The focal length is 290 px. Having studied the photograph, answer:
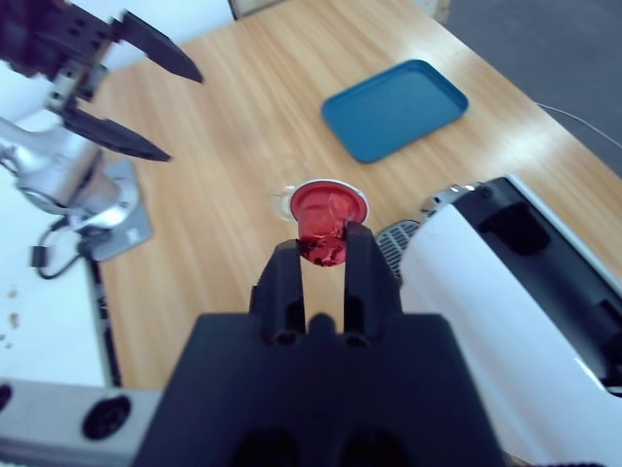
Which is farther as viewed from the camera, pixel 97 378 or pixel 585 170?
pixel 585 170

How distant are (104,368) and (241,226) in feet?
0.924

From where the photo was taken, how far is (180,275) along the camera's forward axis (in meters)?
0.448

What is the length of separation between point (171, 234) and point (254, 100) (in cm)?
31.2

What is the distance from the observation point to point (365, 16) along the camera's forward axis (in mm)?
642

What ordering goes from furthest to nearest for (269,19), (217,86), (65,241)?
(269,19) → (217,86) → (65,241)

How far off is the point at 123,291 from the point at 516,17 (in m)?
2.413

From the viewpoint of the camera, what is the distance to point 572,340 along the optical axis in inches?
6.64

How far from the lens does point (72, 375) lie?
0.408 meters

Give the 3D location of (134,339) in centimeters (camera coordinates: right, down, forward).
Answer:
(-26.9, 13.2, 41.7)

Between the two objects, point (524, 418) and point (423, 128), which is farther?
point (423, 128)

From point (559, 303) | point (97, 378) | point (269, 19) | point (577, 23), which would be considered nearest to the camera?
point (559, 303)

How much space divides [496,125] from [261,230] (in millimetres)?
439

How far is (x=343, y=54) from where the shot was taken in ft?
1.969

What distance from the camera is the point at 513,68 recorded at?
1.522 meters

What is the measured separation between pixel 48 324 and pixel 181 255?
9.09 inches

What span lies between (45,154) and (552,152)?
29.17 inches

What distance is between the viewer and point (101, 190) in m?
0.443

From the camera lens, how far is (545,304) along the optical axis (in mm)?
178

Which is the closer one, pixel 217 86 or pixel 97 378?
pixel 97 378

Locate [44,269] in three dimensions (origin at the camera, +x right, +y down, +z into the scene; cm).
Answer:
(-46.5, 3.6, 47.8)

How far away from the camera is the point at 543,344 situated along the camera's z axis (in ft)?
0.579

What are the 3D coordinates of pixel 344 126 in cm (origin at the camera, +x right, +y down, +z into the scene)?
(4.5, -21.9, 52.5)
